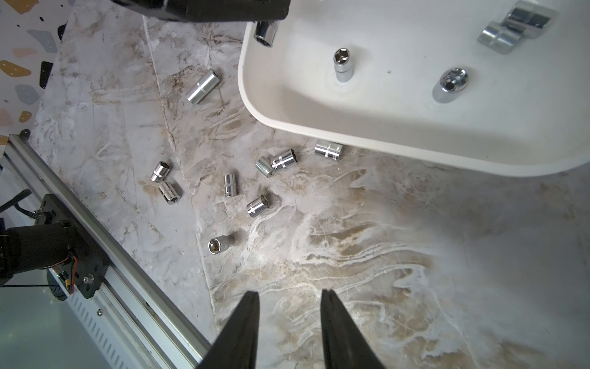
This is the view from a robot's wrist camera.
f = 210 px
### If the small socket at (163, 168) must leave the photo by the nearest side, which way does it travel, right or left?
Left

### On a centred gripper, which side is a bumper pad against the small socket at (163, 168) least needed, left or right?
Right

